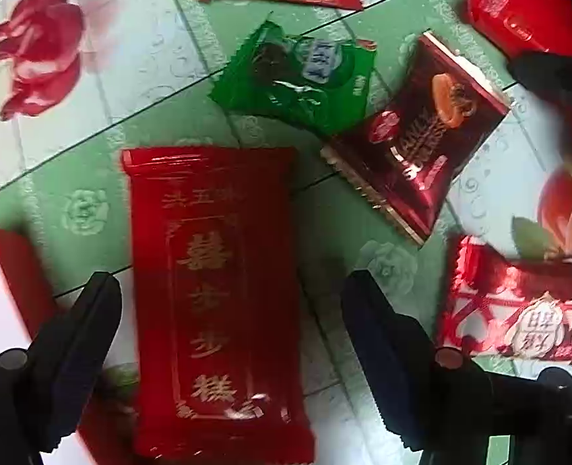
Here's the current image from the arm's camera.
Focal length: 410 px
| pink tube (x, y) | Not found. |
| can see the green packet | True. |
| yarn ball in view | False. |
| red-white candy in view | True. |
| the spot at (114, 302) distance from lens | 10.4 cm. |
